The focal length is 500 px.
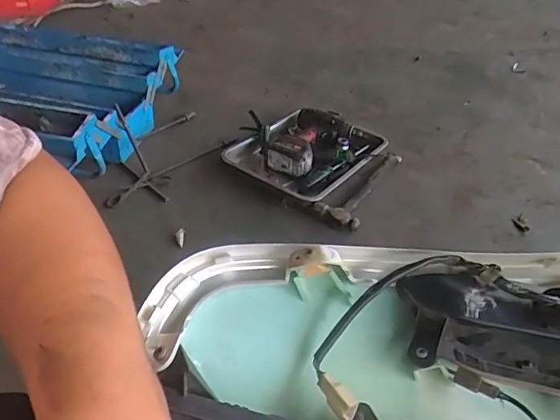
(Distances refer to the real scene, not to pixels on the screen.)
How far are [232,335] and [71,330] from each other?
133 mm

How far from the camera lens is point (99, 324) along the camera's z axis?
252 mm

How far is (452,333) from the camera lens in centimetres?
36.8

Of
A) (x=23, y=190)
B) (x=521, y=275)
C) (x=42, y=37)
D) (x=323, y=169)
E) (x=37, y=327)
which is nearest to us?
(x=37, y=327)

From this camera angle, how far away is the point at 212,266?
0.363m

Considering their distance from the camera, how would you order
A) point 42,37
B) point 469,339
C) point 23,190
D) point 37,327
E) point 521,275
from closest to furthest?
point 37,327
point 23,190
point 469,339
point 521,275
point 42,37

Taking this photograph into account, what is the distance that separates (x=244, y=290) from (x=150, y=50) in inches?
39.85

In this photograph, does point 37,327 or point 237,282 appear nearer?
point 37,327

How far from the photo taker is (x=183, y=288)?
0.352 m

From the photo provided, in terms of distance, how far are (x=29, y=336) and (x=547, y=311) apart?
0.334 metres

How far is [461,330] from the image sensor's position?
36.6 centimetres

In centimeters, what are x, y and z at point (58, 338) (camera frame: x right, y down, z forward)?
(-10.8, 6.3, 24.4)

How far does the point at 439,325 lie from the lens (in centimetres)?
36.8

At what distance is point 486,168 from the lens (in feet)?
4.222

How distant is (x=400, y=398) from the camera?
39.1 centimetres

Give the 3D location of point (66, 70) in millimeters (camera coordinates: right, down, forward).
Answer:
(-539, -352, 1259)

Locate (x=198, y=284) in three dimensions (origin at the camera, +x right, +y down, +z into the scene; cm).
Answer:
(-5.8, 5.3, 35.7)

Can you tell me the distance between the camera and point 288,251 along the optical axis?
379 millimetres

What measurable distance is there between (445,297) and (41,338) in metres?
0.267

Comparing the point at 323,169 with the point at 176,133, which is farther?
the point at 176,133

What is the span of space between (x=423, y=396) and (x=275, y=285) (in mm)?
143

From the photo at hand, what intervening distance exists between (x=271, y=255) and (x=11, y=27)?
1264 mm

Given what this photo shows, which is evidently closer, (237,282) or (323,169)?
(237,282)
